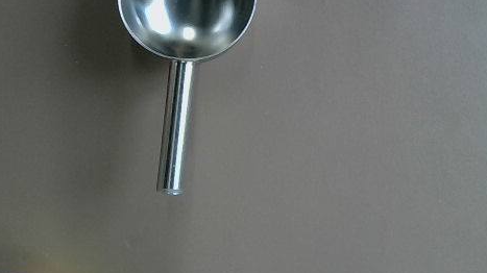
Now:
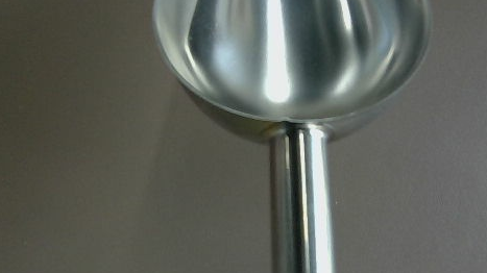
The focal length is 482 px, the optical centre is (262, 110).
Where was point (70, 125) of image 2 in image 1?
out of view
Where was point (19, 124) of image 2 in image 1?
out of view
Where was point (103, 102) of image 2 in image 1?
out of view
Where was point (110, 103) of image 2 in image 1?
out of view
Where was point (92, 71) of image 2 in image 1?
out of view
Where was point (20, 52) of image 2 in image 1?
out of view
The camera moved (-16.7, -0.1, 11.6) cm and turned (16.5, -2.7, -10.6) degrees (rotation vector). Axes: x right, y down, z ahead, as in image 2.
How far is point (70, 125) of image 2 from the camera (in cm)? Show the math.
Match in image 1: out of view, so can't triangulate
Depth by eye ≈ 28.3 cm
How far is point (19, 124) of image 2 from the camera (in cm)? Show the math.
Match in image 1: out of view, so can't triangulate
Depth by eye ≈ 28.4 cm
